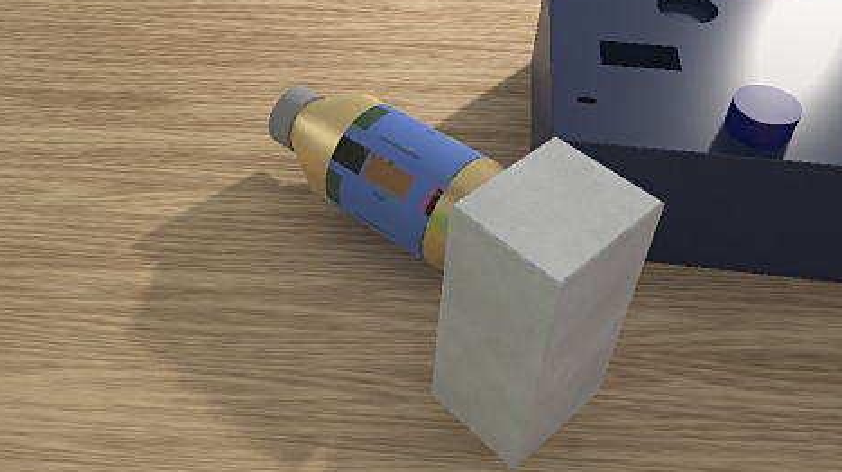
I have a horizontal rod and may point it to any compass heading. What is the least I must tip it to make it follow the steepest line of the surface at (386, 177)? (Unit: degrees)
47 degrees

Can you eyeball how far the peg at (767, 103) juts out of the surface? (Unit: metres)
0.013 m

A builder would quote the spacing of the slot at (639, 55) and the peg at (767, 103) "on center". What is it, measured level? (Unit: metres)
0.062 m

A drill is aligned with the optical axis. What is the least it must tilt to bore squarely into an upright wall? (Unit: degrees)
47 degrees

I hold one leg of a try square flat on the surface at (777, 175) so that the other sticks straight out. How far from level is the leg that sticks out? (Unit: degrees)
0 degrees

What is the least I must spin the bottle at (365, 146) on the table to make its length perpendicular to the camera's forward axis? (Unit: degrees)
38 degrees

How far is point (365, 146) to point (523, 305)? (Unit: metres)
0.131 m

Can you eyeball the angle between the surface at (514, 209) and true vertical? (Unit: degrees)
90 degrees

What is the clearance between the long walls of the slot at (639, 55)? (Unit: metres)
0.019 m

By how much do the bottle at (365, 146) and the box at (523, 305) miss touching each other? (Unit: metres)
0.027 m

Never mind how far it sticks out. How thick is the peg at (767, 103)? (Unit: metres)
0.026 m

